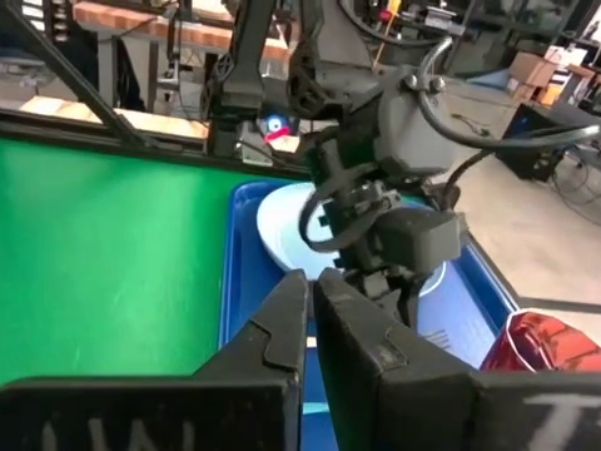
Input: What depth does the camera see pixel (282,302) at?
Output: Approximately 8.3 cm
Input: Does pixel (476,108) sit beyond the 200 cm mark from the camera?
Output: Yes
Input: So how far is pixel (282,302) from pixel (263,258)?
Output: Approximately 41.8 cm
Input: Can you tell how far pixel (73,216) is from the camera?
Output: Approximately 48.2 cm
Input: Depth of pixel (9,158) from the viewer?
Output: Approximately 54.5 cm
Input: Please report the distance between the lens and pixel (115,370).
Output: Approximately 34.1 cm
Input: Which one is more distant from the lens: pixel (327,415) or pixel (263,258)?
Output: Pixel (263,258)
